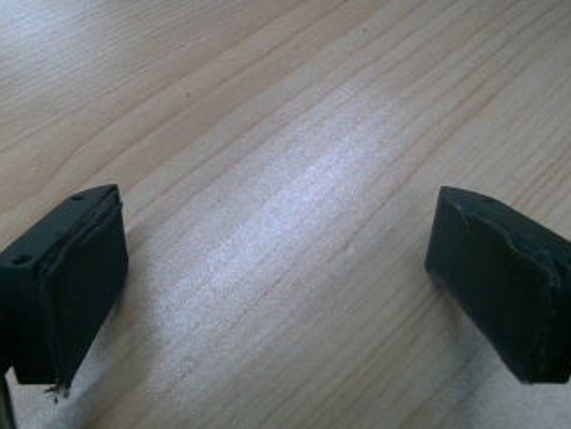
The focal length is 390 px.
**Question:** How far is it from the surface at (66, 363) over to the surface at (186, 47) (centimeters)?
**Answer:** around 11.2 cm

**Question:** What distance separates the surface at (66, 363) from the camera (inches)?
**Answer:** around 2.3 in

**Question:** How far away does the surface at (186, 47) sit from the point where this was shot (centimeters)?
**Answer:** around 13.4 cm

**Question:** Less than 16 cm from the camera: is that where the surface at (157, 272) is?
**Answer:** yep

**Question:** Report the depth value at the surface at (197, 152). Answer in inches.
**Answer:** around 4.6 in

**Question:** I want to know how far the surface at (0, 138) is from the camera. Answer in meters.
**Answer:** around 0.113 m

